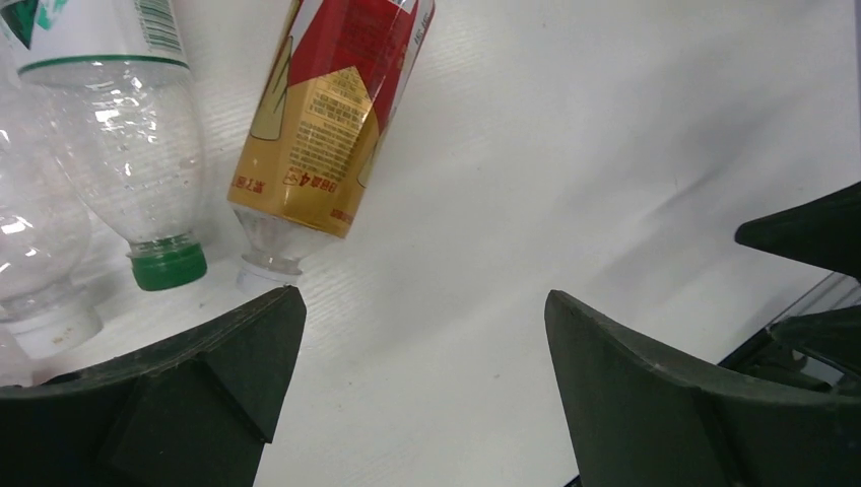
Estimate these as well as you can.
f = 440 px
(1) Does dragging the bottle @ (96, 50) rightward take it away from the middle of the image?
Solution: no
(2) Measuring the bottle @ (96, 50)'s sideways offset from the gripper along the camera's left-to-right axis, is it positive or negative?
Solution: negative
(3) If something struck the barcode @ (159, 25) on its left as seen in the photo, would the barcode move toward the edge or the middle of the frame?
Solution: the middle
